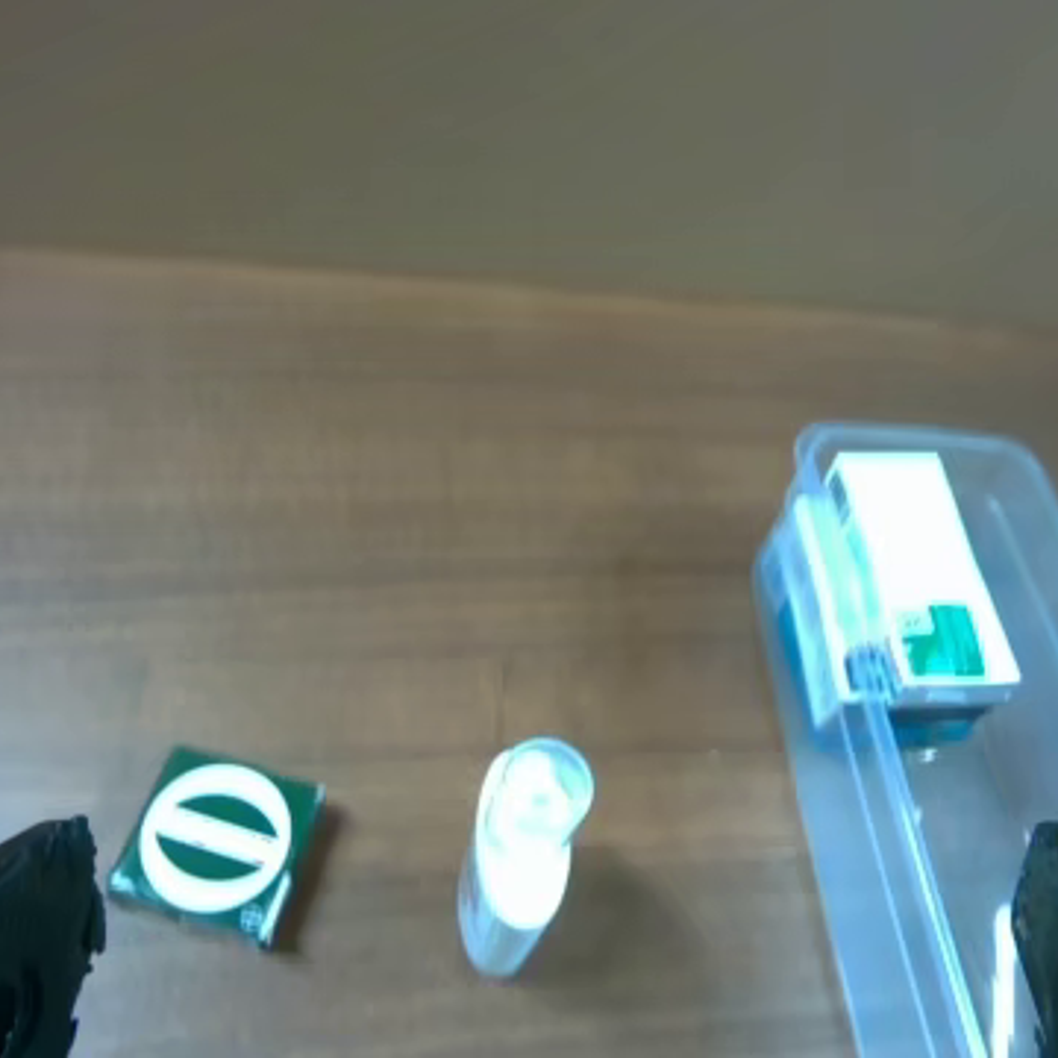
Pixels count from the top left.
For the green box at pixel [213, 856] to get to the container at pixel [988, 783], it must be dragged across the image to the right.
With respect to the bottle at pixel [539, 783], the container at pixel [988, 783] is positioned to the right in the frame.
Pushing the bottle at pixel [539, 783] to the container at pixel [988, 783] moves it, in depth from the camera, farther
